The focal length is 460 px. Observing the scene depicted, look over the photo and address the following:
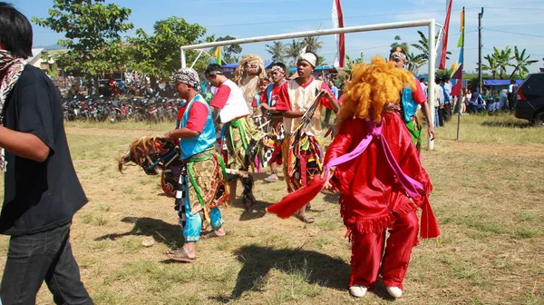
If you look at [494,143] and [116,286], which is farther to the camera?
[494,143]

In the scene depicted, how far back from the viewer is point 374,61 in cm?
365

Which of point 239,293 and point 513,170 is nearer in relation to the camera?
point 239,293

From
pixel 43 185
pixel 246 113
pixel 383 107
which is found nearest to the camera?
pixel 43 185

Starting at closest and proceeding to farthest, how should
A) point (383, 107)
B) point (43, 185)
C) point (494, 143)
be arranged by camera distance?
1. point (43, 185)
2. point (383, 107)
3. point (494, 143)

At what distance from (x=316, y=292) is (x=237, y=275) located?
2.53 ft

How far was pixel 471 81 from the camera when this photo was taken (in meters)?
41.3

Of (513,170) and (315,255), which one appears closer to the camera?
(315,255)

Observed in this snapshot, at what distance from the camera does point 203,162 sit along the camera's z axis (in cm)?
441

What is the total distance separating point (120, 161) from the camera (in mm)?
4508

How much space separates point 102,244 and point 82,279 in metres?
0.85

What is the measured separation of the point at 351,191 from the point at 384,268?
0.66m

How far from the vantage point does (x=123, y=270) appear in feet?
13.9

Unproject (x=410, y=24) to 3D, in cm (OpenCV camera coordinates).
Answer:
(279, -257, 922)

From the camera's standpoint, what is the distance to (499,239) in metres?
4.71

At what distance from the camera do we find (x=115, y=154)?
36.1 ft

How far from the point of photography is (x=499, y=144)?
36.8 ft

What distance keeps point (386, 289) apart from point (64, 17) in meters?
19.0

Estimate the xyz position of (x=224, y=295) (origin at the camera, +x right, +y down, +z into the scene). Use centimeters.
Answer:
(-38, 115, 370)

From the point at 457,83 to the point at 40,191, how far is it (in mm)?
11059

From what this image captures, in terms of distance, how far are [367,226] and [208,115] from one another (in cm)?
182

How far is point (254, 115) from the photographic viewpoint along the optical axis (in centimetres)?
809

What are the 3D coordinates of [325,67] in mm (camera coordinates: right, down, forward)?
(3680, -5783, 31219)
